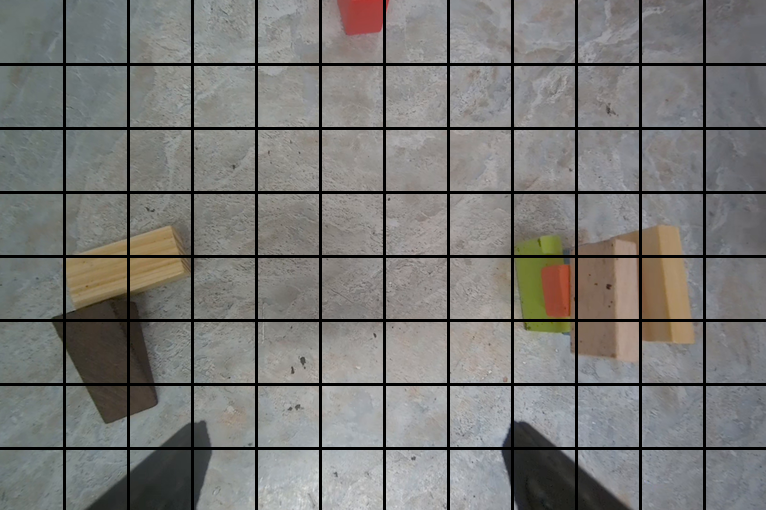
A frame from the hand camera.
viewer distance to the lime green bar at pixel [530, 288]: 22.4 cm
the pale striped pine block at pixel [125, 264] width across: 3.0 cm
